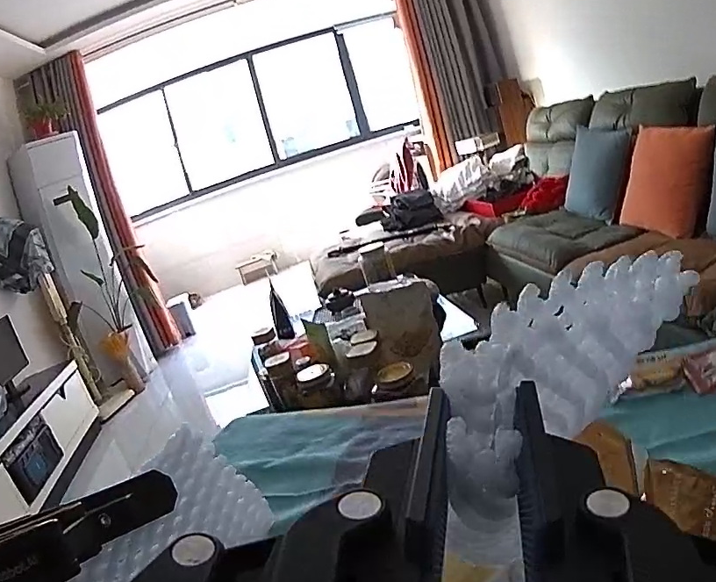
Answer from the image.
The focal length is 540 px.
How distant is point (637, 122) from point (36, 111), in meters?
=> 3.80
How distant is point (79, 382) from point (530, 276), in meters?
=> 2.53
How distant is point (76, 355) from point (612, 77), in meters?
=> 3.55
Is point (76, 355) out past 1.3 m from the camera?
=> yes
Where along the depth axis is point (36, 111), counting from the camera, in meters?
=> 3.23
